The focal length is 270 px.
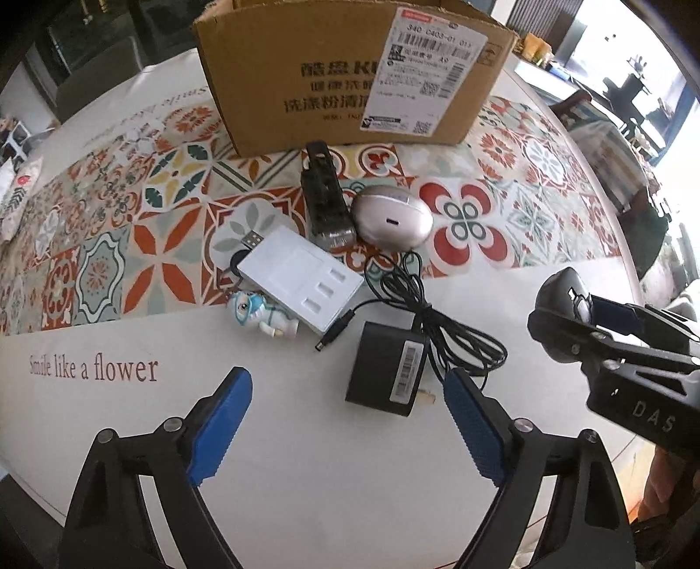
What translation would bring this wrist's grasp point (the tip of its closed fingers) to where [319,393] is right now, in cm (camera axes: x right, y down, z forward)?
(-1.8, 3.0, 4.4)

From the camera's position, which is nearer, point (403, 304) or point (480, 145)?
point (403, 304)

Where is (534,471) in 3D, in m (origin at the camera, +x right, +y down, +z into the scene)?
(0.047, 0.044, 0.045)

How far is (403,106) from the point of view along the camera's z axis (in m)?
0.178

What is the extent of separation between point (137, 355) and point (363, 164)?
260 millimetres

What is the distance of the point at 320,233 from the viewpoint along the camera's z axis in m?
0.182

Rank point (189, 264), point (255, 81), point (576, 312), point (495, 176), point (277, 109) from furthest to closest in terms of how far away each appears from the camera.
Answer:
point (495, 176), point (189, 264), point (277, 109), point (255, 81), point (576, 312)

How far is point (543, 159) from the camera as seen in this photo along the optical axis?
256 millimetres

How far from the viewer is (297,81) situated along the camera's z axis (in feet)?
0.476

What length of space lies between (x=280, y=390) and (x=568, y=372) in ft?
0.852

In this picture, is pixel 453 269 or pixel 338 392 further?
pixel 453 269

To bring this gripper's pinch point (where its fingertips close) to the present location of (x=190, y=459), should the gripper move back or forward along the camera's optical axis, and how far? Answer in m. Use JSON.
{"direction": "back", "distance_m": 0.078}

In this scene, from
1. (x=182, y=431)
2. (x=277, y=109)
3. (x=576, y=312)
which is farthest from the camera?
(x=277, y=109)

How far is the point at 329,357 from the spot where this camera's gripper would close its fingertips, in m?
0.052

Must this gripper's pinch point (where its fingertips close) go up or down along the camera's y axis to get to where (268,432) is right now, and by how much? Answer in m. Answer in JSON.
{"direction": "down", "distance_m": 0.059}

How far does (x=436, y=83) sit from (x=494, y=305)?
7.34 inches

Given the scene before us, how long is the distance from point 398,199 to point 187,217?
18.1cm

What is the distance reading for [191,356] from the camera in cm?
17.5

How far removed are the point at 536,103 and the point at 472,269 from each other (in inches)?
16.90

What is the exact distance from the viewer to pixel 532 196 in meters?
0.233

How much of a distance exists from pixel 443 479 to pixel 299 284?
18.0cm

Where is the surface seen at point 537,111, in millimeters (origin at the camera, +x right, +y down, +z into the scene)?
(335, -328, 295)

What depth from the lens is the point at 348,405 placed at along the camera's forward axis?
17.4 cm

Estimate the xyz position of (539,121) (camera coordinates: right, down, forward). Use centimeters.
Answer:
(31.5, -28.8, 28.4)

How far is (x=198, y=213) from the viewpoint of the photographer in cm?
20.4

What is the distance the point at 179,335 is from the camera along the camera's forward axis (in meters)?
0.178

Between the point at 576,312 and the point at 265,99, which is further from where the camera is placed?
the point at 265,99
